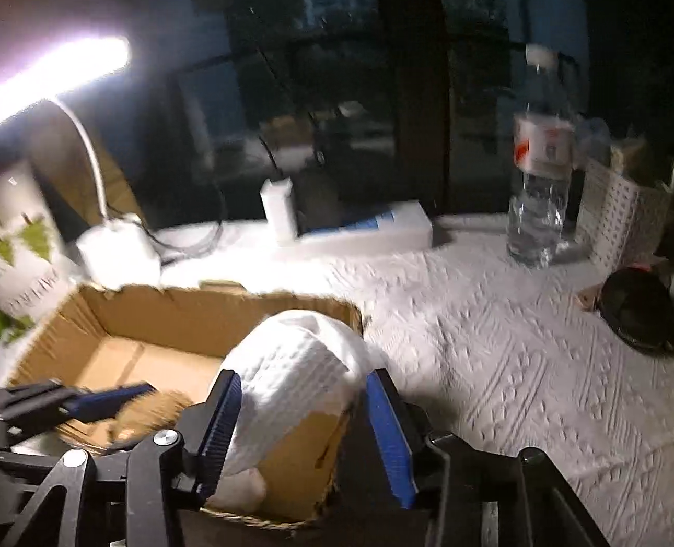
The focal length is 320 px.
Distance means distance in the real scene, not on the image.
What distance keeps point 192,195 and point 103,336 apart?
263mm

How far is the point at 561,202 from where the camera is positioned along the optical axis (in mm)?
261

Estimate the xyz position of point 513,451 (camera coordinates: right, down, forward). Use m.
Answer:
(0.116, 0.110, 0.159)

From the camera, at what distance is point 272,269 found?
34.4 centimetres

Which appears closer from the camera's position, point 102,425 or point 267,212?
point 102,425

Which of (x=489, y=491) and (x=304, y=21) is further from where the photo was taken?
(x=304, y=21)

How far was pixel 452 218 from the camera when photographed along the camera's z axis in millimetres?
391

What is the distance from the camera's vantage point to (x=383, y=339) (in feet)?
0.817

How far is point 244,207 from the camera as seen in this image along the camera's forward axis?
46.0cm

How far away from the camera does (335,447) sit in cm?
12.0

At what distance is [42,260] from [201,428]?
38.8 centimetres

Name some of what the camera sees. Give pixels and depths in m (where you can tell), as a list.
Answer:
- lit lamp [46,81]
- perforated basket [622,222]
- water bottle [541,180]
- white cloth [298,362]: 0.120 m

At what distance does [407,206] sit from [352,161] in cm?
12.0

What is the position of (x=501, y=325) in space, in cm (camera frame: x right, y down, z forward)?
(14.1, 4.2, 24.6)

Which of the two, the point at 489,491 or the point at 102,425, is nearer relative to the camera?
the point at 489,491

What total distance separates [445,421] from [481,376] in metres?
0.048

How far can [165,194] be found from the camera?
43.8 cm

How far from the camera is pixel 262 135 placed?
41.7 cm
